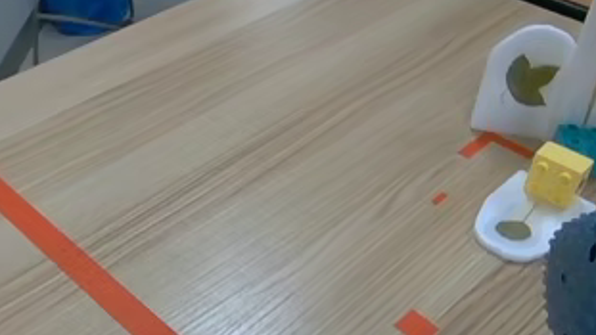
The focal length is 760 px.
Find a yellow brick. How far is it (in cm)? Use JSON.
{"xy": [556, 180], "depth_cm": 49.2}
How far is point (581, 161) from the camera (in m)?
0.485
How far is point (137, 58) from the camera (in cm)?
65.6
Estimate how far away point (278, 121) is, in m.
0.586
